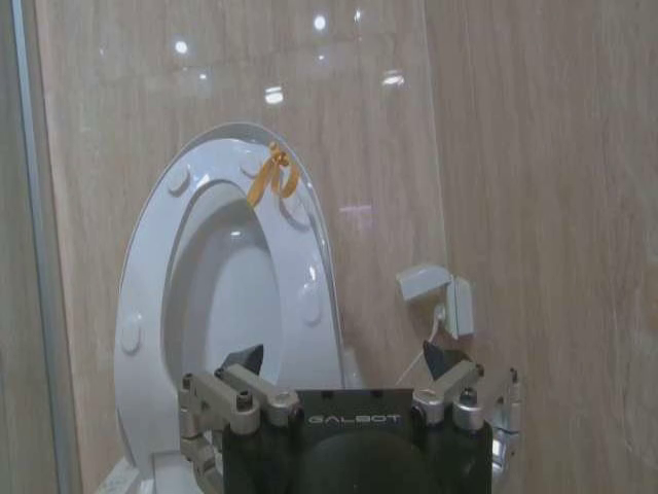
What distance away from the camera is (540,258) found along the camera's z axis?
48.7 centimetres

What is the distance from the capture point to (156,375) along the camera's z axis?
52.4 centimetres

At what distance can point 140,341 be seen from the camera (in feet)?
1.742

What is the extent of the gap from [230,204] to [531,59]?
49.9 centimetres

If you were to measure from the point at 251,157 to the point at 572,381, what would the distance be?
53.3 centimetres

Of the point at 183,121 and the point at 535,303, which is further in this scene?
the point at 183,121

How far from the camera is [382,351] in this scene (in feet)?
2.493

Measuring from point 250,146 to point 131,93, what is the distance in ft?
1.871

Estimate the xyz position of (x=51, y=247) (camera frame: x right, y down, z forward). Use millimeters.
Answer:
(-781, -10, 910)

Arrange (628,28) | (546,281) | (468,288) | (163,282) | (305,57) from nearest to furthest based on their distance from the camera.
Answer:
(628,28) → (546,281) → (163,282) → (468,288) → (305,57)

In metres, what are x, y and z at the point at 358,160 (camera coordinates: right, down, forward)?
(0.059, -0.165, 0.791)

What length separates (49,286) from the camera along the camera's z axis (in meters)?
0.899

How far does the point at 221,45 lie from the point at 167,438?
729 millimetres

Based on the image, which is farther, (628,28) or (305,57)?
(305,57)

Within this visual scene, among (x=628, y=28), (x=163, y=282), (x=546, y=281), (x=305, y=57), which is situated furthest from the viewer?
(x=305, y=57)

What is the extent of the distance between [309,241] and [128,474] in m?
0.441

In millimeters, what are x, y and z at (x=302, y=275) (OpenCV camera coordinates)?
(-44, 25, 483)

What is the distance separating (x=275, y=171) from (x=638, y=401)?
0.500 metres

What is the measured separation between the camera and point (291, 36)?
84.1 centimetres

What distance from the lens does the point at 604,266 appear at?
14.16 inches

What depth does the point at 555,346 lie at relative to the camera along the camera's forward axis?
0.463 meters

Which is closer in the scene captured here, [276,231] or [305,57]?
[276,231]

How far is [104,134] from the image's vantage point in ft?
2.994
